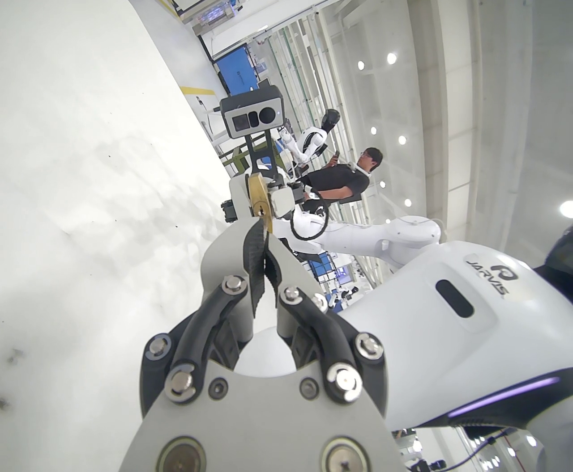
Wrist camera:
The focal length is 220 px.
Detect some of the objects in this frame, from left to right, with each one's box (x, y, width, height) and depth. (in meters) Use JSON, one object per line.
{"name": "blue screen", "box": [216, 46, 42, 49], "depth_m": 4.650}
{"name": "blue screen", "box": [335, 266, 17, 19], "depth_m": 5.426}

